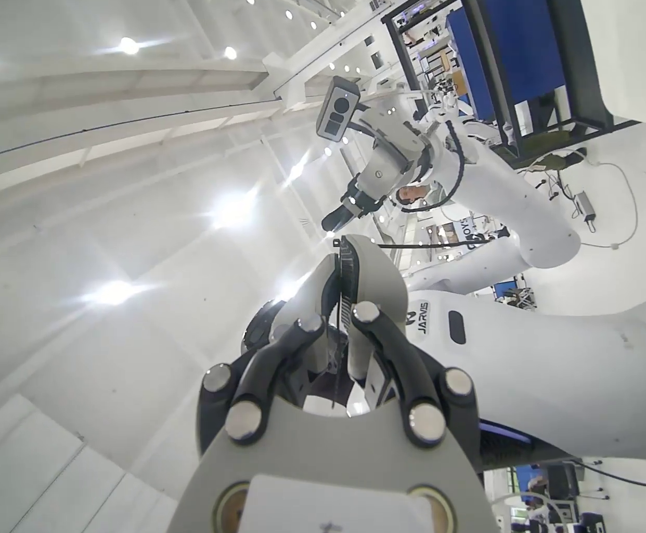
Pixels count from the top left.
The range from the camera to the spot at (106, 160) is 2.92 m.
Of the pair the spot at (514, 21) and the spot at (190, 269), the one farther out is the spot at (190, 269).
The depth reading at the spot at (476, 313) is 0.41 m.
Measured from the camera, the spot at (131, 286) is 3.24 m away.
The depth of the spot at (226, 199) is 4.00 m.
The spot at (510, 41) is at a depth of 1.07 m.
